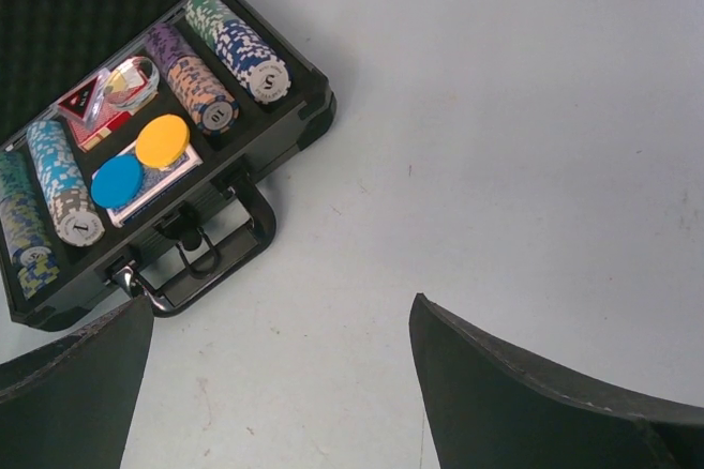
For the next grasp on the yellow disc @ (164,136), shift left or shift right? left
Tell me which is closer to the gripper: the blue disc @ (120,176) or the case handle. case handle
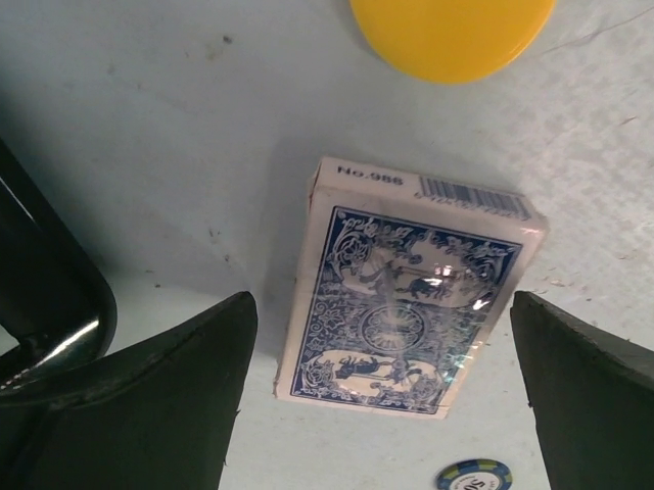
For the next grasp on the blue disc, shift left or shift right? right
